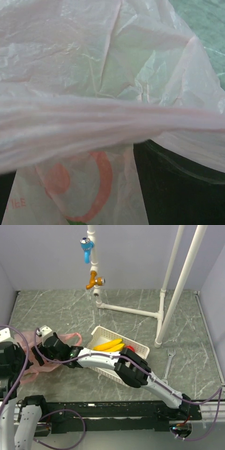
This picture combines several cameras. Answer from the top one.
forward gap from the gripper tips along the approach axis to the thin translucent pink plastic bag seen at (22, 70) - 0.08 m
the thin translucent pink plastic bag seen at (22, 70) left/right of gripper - Left
